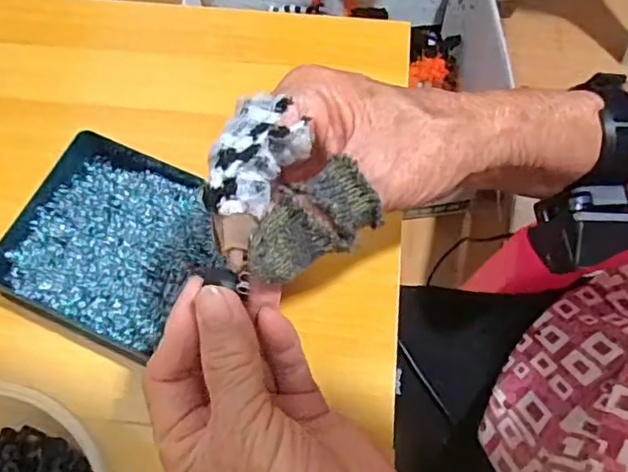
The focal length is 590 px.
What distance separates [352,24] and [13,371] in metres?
0.319

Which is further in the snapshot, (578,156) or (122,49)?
(122,49)

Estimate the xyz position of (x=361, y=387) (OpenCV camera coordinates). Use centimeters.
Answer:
(2.7, 8.5, 33.4)

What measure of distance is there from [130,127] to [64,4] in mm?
122

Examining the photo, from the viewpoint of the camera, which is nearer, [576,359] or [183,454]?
[183,454]

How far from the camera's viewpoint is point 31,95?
414mm

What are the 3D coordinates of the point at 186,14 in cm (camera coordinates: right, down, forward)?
(-9.3, -16.2, 43.6)

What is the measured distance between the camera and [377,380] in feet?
1.100

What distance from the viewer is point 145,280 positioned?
34.0 cm

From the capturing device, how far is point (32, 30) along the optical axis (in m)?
0.434

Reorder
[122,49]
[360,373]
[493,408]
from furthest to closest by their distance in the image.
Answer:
1. [122,49]
2. [493,408]
3. [360,373]

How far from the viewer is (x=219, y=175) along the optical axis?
0.741ft

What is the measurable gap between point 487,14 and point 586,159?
0.542 meters

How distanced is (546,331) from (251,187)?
0.826 feet

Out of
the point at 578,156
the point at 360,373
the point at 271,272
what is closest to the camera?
the point at 271,272

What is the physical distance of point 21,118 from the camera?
1.335 ft

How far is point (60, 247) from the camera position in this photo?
34.6 centimetres

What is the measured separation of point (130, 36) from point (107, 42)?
0.018 metres

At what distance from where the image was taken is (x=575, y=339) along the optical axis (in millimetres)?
371

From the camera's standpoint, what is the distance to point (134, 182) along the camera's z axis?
36.2 centimetres

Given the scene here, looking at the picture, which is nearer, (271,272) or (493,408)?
(271,272)

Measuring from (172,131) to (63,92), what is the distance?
8.6 centimetres

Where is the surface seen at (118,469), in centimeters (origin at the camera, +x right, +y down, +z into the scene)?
(-10.7, 12.7, 32.4)
